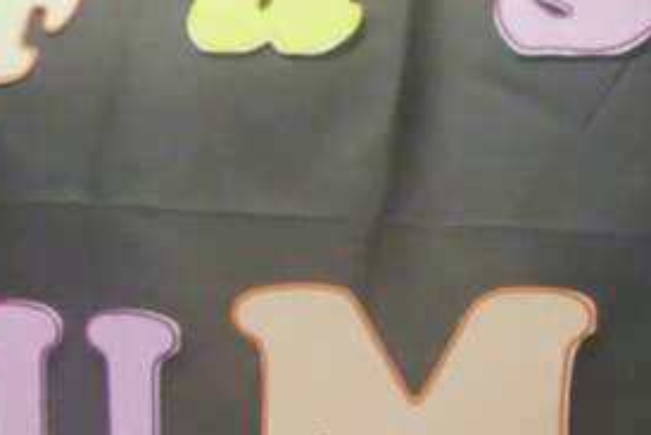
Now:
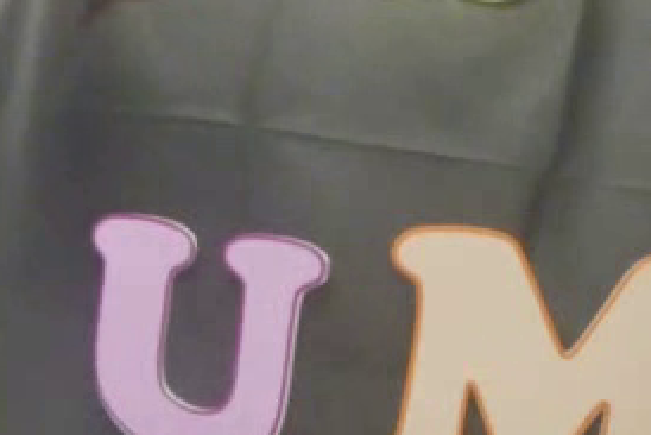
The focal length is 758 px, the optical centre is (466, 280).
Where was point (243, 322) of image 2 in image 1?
[110, 395]
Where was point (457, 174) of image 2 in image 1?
[293, 231]
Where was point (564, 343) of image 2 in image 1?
[411, 389]
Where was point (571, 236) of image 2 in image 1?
[409, 281]
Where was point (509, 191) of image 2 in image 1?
[344, 243]
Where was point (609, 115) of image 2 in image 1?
[435, 155]
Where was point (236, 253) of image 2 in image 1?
[97, 329]
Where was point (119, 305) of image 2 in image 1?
[2, 387]
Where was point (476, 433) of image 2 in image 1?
out of view
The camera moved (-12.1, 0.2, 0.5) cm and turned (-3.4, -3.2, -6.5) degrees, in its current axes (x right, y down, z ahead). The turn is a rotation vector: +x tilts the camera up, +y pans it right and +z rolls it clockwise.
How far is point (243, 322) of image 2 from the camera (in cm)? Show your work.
Same point in image 1: (110, 395)
Lens distortion: too large to triangulate
Depth: about 79.4 cm
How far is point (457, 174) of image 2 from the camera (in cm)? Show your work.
Same point in image 1: (293, 231)
Lens distortion: too large to triangulate
Depth: about 78.7 cm
